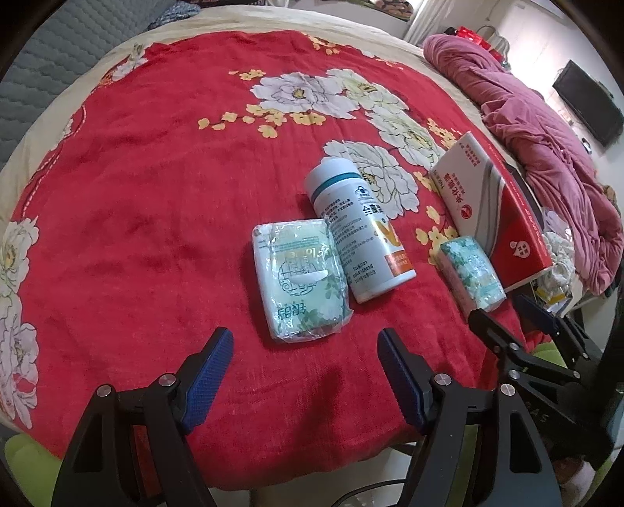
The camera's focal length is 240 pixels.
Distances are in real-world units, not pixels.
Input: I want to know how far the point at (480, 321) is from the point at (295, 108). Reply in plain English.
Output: roughly 312 millimeters
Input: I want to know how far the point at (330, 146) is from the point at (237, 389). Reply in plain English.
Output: roughly 241 millimeters
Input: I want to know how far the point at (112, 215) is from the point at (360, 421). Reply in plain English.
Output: roughly 247 millimeters
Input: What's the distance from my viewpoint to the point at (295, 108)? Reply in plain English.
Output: Estimated at 267 millimeters.
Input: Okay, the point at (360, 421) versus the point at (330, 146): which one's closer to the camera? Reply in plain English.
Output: Should be the point at (360, 421).
